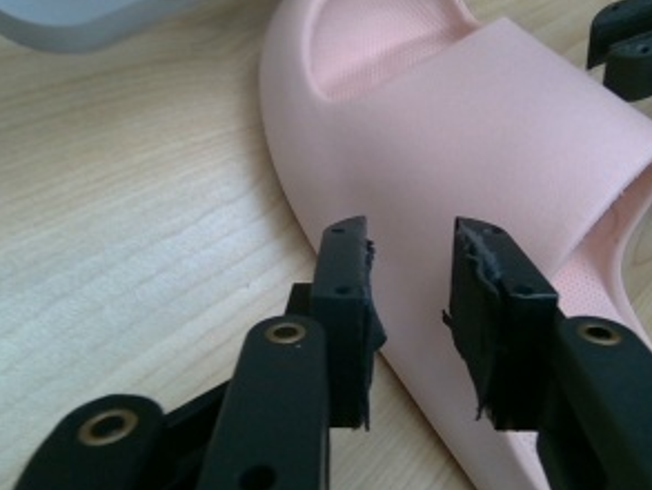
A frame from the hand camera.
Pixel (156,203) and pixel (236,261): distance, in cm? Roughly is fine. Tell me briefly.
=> Pixel (156,203) and pixel (236,261) are 3 cm apart.
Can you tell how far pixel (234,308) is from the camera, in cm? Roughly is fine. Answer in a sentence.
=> In this image, the depth of pixel (234,308) is roughly 16 cm.
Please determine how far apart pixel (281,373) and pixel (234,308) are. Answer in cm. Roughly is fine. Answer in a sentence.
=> Taking depth into account, pixel (281,373) and pixel (234,308) are 9 cm apart.
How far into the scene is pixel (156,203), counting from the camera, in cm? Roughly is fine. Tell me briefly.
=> The image puts pixel (156,203) at a depth of 16 cm.
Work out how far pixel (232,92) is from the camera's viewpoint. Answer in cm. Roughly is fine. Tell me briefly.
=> The camera sees pixel (232,92) at a depth of 18 cm.
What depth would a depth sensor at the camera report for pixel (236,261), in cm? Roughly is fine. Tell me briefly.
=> The camera sees pixel (236,261) at a depth of 16 cm.
